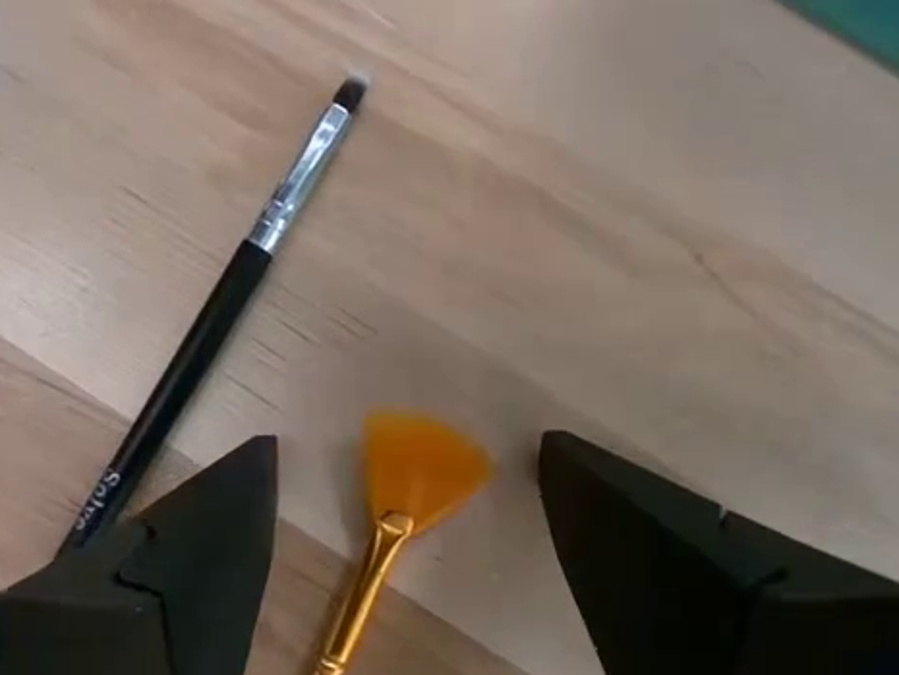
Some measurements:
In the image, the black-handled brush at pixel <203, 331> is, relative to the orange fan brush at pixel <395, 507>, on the left.
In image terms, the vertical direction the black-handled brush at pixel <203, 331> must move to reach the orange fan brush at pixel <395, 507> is down.
